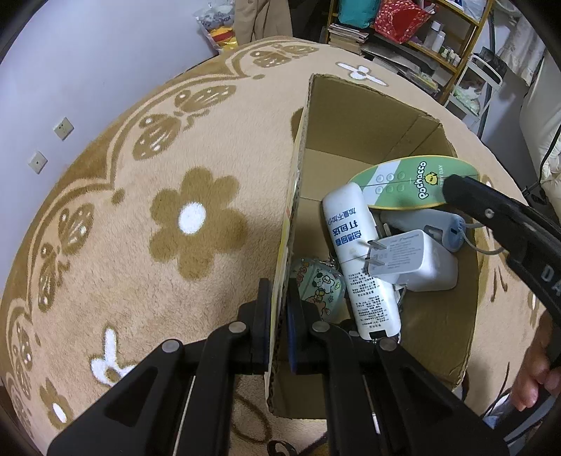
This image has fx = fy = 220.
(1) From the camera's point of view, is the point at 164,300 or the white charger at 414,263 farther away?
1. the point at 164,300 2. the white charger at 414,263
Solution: 1. the point at 164,300
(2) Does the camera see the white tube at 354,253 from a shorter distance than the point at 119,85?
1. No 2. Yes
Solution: 2. Yes
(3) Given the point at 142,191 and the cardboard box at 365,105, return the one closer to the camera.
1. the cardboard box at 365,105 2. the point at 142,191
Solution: 1. the cardboard box at 365,105
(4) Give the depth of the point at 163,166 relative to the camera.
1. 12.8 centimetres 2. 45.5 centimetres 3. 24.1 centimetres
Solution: 3. 24.1 centimetres
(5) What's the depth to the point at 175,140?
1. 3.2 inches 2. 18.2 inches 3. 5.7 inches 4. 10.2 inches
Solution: 4. 10.2 inches
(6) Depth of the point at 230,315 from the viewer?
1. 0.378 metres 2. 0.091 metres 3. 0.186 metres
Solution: 3. 0.186 metres
